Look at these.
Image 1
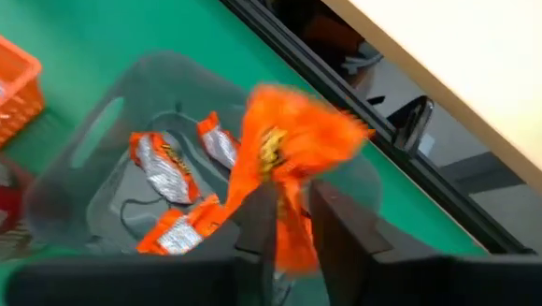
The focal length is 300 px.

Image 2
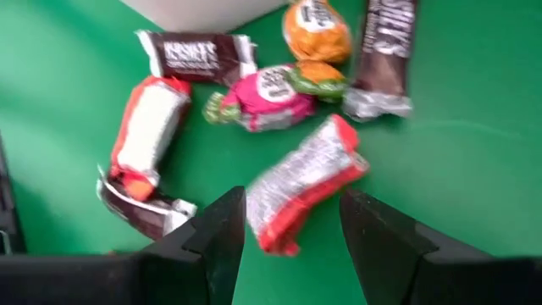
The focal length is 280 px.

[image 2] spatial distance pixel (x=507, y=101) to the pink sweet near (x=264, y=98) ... 0.108 meters
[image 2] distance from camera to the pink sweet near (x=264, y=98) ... 0.133 meters
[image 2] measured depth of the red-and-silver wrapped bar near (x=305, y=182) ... 0.113 meters
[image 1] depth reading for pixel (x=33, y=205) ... 0.157 meters
